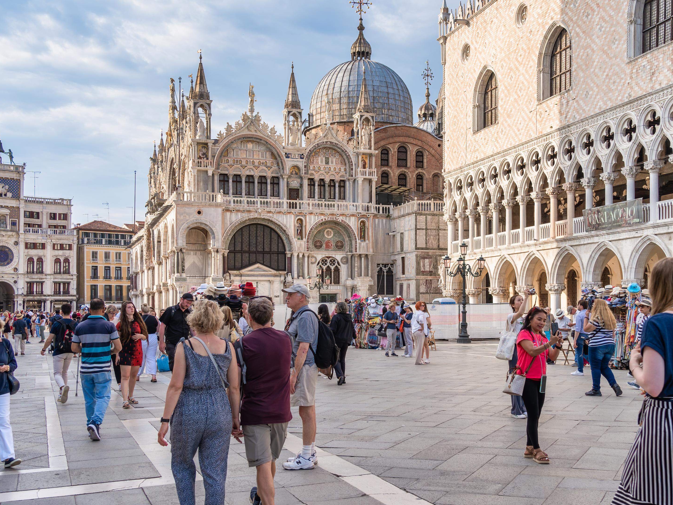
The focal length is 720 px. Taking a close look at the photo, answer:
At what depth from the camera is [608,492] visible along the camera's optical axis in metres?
5.60

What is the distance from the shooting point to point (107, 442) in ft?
26.0

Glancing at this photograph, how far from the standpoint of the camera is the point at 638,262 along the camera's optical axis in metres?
23.2

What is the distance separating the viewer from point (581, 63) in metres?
25.8

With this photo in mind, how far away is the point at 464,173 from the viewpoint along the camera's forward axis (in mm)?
34752

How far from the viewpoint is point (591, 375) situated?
1383cm

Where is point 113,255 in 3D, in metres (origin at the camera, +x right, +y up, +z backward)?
(-24.53, -0.29, -80.90)

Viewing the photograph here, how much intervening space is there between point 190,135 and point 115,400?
33694mm

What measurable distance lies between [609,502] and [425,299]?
36055 millimetres

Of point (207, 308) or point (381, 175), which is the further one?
point (381, 175)

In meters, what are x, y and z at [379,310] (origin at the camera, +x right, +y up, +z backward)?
(1.47, -1.98, -24.73)

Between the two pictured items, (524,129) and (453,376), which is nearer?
(453,376)

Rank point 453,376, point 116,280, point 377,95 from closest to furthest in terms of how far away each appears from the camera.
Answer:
point 453,376
point 377,95
point 116,280

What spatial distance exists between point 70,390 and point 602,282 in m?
21.3

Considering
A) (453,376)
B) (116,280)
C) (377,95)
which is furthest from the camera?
(116,280)

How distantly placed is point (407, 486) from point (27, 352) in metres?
22.7

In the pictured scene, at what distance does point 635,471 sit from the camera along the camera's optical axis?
12.3ft

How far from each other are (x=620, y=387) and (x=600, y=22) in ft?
56.6

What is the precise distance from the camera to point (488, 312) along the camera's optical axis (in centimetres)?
2644

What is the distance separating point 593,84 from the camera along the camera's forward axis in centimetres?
2533

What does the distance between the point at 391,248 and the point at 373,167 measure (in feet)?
17.7

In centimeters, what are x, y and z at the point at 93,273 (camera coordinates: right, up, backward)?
(-2634, -224, -7960)

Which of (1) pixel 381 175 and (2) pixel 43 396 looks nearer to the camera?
(2) pixel 43 396
